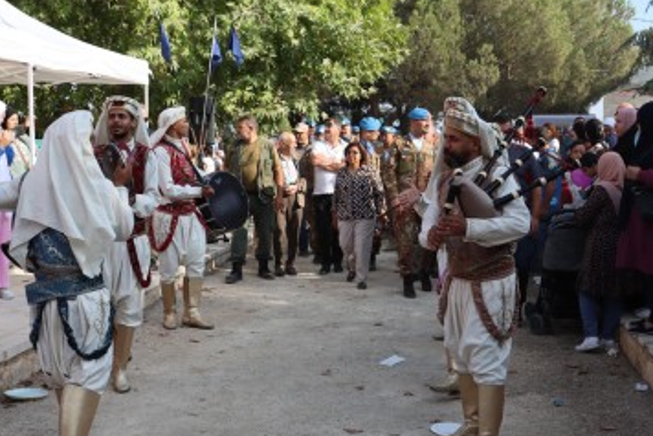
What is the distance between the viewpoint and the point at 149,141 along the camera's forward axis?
22.3ft

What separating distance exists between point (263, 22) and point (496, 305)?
18051 millimetres

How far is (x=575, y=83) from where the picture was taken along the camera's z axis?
47.5m

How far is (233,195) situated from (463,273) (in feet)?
10.8

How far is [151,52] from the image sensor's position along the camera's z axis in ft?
65.8

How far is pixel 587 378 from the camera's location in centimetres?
681

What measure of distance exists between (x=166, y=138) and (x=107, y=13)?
45.4 ft

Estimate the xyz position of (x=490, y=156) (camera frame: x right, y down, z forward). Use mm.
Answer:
(915, -343, 4950)

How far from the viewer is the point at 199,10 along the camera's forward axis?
21.5m

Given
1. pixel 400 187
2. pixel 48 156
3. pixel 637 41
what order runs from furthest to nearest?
pixel 637 41 > pixel 400 187 > pixel 48 156

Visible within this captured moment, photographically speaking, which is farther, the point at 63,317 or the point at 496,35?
the point at 496,35

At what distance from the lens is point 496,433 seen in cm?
485

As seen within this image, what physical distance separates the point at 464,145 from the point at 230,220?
3287mm

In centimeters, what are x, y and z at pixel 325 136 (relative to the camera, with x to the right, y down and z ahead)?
(-1, -120, 1323)

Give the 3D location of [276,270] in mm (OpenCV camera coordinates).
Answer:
(-684, 716, 12365)

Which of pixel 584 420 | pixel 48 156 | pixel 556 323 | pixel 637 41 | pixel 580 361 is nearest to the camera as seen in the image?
pixel 48 156

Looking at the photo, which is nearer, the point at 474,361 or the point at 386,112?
the point at 474,361

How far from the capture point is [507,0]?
44050 mm

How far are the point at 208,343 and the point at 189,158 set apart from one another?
169 centimetres

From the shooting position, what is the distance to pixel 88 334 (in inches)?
185

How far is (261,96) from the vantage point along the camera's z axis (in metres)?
22.3

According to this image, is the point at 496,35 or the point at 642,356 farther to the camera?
the point at 496,35

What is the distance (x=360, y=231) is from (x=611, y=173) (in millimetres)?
4496
